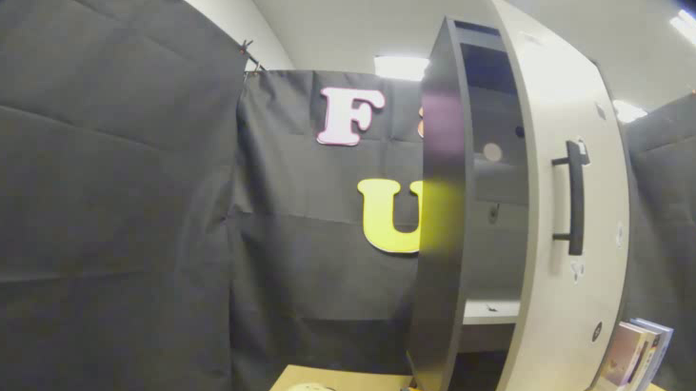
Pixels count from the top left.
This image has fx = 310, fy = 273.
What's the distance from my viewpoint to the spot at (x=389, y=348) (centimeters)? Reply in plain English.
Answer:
Seen from the camera, the spot at (x=389, y=348) lies at a depth of 95.2 centimeters.
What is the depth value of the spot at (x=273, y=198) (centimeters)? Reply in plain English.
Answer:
In this image, the depth of the spot at (x=273, y=198) is roughly 112.7 centimeters.
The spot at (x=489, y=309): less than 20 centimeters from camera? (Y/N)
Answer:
N.
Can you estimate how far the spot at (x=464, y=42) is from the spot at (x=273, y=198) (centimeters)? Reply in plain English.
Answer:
Measured point to point, the spot at (x=273, y=198) and the spot at (x=464, y=42) are 87.9 centimeters apart.
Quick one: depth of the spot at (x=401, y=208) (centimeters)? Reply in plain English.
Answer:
From the look of it, the spot at (x=401, y=208) is 123.2 centimeters from the camera.
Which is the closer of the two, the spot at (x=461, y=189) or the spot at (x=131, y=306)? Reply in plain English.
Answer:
Comparing the spot at (x=461, y=189) and the spot at (x=131, y=306), the smaller distance from the camera belongs to the spot at (x=461, y=189).
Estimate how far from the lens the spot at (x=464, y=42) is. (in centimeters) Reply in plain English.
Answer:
In camera coordinates, the spot at (x=464, y=42) has a depth of 54.6 centimeters.
